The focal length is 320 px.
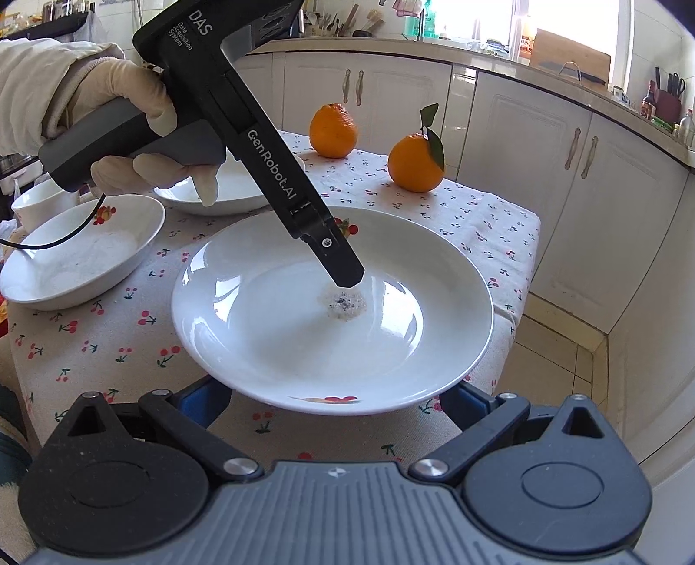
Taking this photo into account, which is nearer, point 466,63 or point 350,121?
point 350,121

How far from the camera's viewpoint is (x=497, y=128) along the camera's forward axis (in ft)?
2.74

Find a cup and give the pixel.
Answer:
(39, 204)

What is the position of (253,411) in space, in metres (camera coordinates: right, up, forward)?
(-0.044, -0.060, 0.162)

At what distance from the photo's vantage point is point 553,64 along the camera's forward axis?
2.722 feet

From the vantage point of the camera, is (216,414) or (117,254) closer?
(216,414)

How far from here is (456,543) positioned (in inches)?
1.44

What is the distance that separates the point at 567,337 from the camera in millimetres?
999

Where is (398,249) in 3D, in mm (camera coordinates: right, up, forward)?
(38, 30, 196)

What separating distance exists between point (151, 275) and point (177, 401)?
18.9 cm

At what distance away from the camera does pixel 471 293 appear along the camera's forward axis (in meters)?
0.16

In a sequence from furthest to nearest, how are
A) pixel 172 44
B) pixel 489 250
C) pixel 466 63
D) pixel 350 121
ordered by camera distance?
pixel 466 63 → pixel 350 121 → pixel 489 250 → pixel 172 44

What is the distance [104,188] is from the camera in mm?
153

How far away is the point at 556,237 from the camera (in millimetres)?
885

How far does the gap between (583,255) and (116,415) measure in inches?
46.71

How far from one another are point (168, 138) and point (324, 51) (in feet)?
4.11

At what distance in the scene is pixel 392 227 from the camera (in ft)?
0.65

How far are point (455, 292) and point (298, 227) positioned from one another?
89 mm
